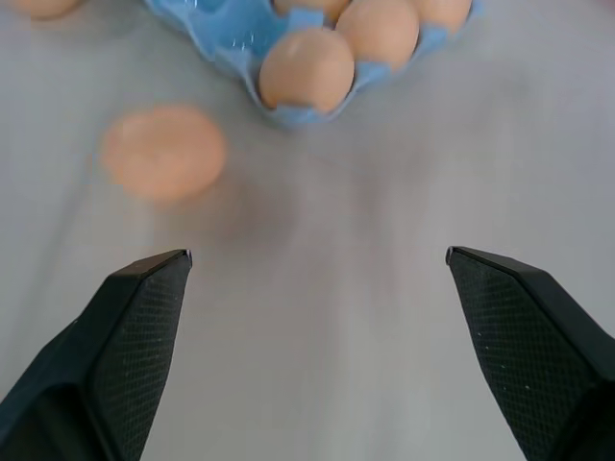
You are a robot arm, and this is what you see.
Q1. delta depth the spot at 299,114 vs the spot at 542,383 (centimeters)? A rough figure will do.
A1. Roughly 10 cm.

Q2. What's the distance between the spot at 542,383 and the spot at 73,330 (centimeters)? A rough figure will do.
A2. Roughly 8 cm.

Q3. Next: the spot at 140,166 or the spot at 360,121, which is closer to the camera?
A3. The spot at 140,166.

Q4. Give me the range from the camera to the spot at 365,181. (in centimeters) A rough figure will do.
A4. Roughly 18 cm.

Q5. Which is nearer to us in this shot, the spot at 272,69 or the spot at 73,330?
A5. The spot at 73,330.

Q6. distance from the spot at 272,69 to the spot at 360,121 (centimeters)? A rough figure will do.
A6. Roughly 6 cm.

